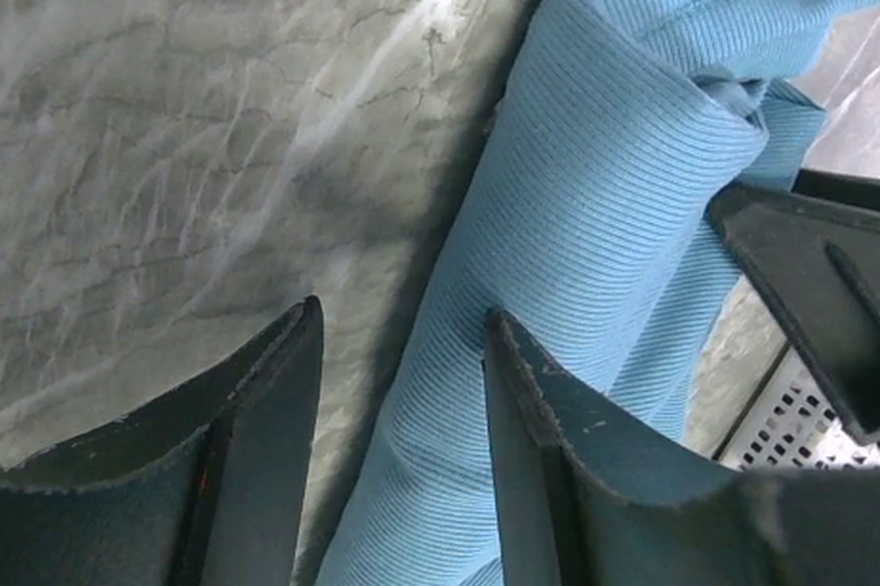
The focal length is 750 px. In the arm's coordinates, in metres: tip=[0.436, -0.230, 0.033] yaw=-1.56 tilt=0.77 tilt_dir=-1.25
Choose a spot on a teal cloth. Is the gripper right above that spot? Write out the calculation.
Teal cloth: pixel (652, 96)
Going straight down, the gripper lands at: (346, 276)
Error right in the image ≈ 0.047 m
Error up in the image ≈ 0.040 m
Image right, in the arm's axes = (cos(yaw), sin(yaw)) = (cos(-1.56), sin(-1.56)) = (0.011, -1.000)
Image up, in the arm's axes = (-sin(yaw), cos(yaw)) = (1.000, 0.011)
Move = error right * image right + error up * image up = 0.047 * (0.011, -1.000) + 0.040 * (1.000, 0.011) = (0.041, -0.047) m
Goal = tip + move = (0.436, -0.230) + (0.041, -0.047) = (0.477, -0.277) m
Length of the move = sqrt(0.041^2 + (-0.047)^2) = 0.062 m
Lined up (within 0.02 m)? 0.062 >= 0.02, so no
